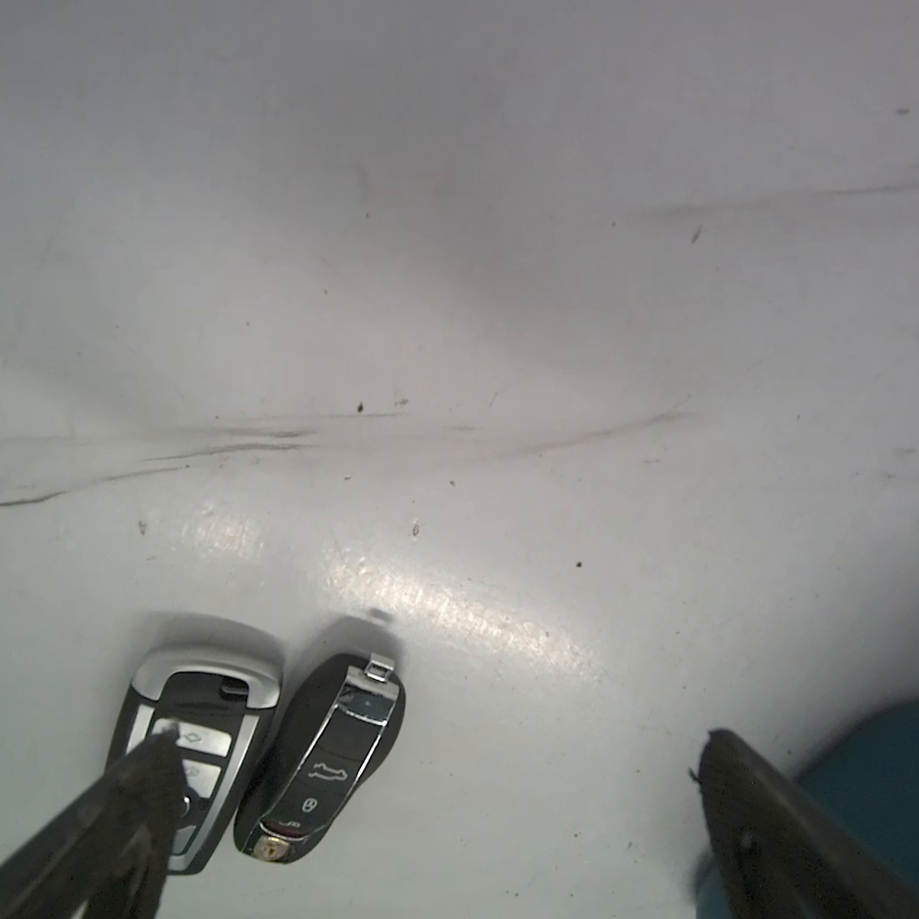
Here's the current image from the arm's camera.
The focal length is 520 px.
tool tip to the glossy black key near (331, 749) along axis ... 34 mm
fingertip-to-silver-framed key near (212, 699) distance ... 77 mm
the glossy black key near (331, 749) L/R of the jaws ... left
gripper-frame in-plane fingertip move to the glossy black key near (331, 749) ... 26 mm to the left, 47 mm down
